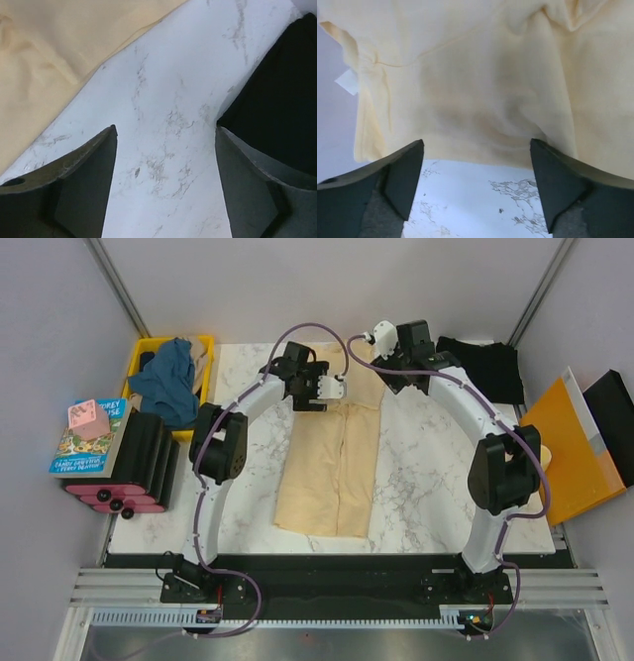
What's the distance between the gripper's fingertips and the black shirt at column 293, row 110? (Unit: inches) A rough figure will do. Number only. -> 12
